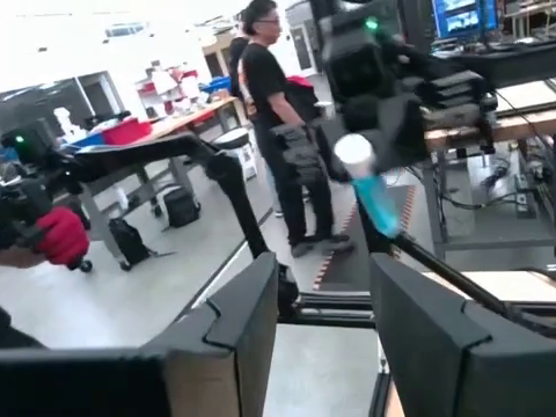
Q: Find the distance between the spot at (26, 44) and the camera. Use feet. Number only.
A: 15.1
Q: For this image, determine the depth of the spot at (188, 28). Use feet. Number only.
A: 17.2
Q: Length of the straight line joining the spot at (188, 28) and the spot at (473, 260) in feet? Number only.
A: 15.9
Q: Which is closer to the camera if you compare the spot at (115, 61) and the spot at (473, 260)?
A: spot at (473, 260)
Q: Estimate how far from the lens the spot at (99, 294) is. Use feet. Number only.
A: 10.5
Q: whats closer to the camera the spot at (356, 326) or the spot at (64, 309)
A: spot at (356, 326)
